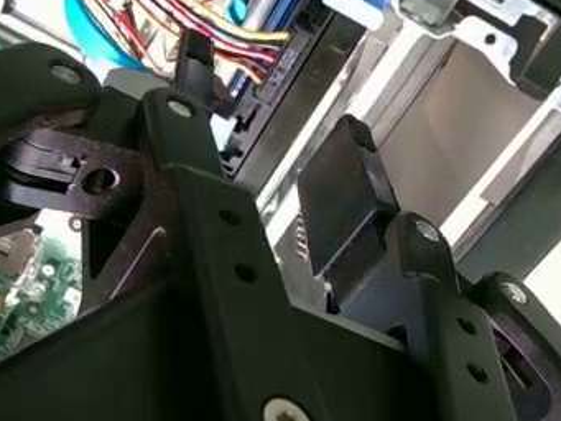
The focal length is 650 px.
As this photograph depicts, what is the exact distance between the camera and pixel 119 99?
0.11m

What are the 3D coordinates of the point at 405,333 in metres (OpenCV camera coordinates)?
(0.019, 0.018, 0.102)

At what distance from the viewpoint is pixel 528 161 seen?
18.7 cm

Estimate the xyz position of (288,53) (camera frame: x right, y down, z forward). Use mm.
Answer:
(2, -44, 179)

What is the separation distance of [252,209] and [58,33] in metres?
0.29

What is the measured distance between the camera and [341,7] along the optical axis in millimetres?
174

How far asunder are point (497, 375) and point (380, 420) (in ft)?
0.07

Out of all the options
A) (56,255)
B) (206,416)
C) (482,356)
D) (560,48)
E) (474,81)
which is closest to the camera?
(206,416)

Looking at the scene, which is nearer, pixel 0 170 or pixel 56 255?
pixel 0 170

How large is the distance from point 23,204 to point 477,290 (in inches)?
3.19

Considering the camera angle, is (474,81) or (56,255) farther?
(56,255)

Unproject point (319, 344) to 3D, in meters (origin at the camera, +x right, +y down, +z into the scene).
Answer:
(0.005, 0.017, 0.088)

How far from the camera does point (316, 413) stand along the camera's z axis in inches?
2.72

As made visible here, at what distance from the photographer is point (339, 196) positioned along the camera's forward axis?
0.14 m

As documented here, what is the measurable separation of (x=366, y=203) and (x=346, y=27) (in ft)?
0.25

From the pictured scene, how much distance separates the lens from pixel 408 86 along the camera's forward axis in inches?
13.95

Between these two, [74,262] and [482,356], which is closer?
[482,356]

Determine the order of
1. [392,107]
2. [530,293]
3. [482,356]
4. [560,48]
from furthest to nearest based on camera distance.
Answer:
[392,107], [560,48], [530,293], [482,356]

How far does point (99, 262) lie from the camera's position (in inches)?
4.27

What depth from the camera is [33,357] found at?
0.216 ft

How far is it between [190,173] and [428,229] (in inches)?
2.09

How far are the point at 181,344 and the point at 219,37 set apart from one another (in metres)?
0.13

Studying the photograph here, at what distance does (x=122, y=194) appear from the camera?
10.7 centimetres
